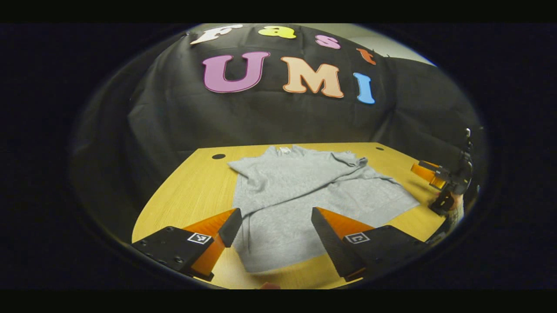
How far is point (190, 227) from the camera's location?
81 mm

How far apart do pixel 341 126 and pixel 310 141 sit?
251 millimetres

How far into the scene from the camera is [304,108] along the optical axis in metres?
0.711

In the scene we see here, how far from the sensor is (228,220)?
0.106 metres

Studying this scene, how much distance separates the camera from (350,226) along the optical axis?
0.282 feet

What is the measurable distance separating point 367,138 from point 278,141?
2.304 ft

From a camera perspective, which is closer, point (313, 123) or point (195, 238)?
point (195, 238)

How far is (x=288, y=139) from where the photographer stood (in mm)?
773

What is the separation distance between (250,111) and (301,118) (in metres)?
0.281

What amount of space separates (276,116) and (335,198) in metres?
0.565

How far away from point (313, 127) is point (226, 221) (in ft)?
2.496

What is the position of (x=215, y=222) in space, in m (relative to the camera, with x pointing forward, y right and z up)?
(0.098, -0.054, -0.061)

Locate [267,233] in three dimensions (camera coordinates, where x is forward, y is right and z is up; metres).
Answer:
(0.197, -0.017, -0.137)

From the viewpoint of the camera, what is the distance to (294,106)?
2.286 feet

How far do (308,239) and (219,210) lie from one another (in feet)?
0.598

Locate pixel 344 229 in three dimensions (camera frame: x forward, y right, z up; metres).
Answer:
(0.083, 0.050, -0.060)

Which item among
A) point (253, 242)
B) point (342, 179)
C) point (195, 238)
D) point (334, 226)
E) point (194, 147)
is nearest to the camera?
point (195, 238)

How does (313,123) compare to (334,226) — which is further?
(313,123)

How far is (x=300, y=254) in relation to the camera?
6.04 inches

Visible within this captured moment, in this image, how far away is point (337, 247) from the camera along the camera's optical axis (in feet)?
0.228

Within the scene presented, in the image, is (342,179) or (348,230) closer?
(348,230)

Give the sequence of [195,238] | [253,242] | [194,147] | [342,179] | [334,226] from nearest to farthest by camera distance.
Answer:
[195,238]
[334,226]
[253,242]
[342,179]
[194,147]

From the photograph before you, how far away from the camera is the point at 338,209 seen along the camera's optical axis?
252 millimetres
